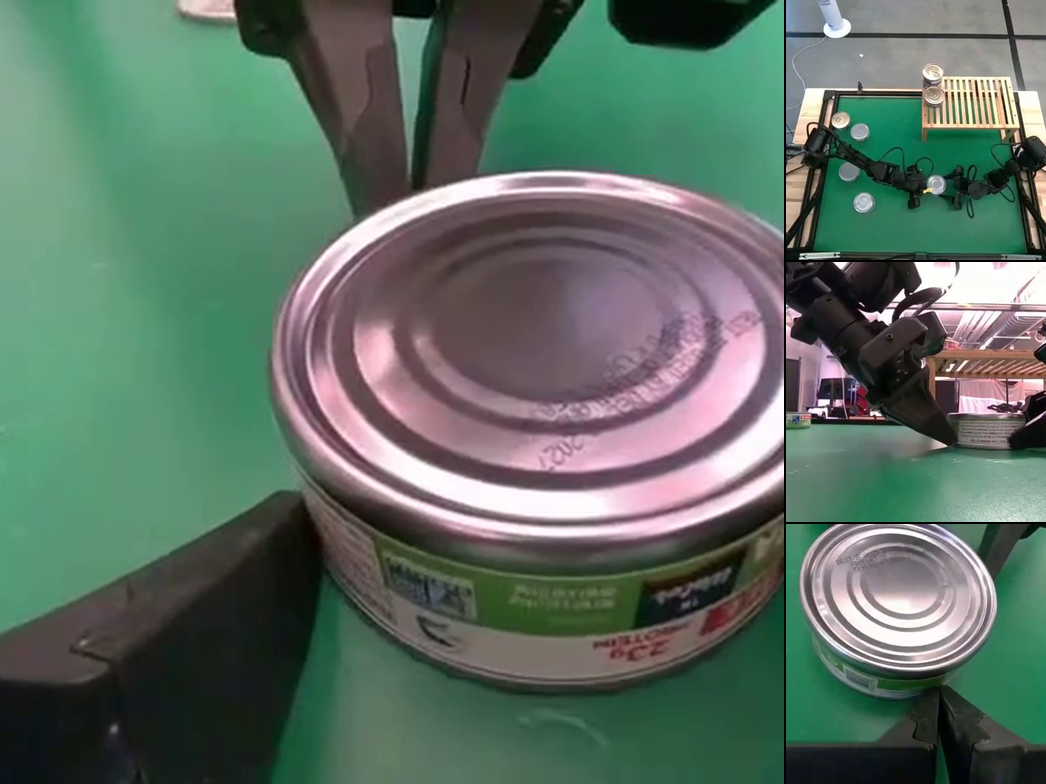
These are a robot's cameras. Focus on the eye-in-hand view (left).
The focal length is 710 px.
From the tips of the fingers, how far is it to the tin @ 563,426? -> My estimate: 33 millimeters.
